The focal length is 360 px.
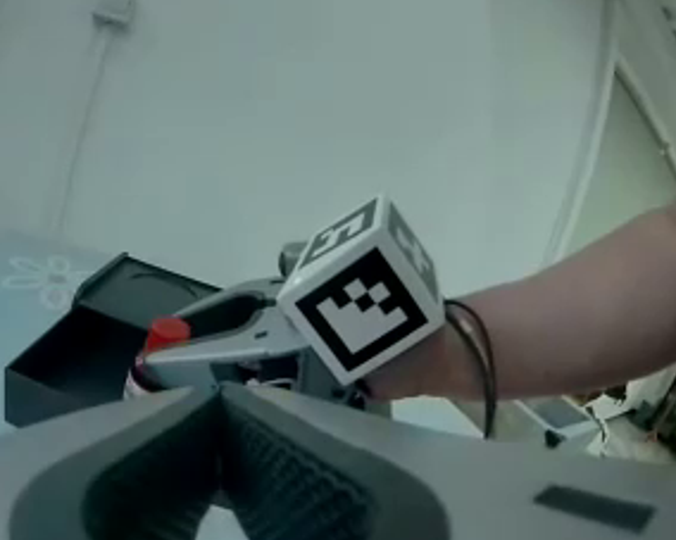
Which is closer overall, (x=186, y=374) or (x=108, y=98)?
(x=186, y=374)

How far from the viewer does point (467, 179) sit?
4.094ft

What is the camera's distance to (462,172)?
48.25 inches

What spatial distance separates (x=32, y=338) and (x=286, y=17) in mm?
890

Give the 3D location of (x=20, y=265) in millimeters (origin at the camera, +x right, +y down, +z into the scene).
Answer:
(-445, 9, 383)

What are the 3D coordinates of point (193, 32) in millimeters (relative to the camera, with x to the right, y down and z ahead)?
(-310, -562, 680)

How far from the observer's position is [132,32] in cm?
61.3

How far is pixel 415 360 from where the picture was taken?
0.784 feet

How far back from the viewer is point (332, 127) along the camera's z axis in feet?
3.068

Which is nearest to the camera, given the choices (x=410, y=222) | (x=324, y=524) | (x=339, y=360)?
(x=324, y=524)

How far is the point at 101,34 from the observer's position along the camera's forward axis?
0.579 metres

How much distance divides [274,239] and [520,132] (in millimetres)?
1027

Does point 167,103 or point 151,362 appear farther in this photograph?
point 167,103

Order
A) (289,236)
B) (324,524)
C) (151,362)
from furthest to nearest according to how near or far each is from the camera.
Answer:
1. (289,236)
2. (151,362)
3. (324,524)

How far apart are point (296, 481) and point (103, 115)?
34.40 inches

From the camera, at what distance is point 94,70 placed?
60.3 cm

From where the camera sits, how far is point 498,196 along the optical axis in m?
1.361

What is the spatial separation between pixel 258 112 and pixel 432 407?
734 millimetres

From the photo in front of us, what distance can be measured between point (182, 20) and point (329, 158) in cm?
52.7

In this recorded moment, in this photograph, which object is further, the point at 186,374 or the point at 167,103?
the point at 167,103

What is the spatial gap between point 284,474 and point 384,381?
0.170m

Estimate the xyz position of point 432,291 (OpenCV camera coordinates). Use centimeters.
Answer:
(4.9, 1.1, 19.7)

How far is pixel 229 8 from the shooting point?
0.696 meters
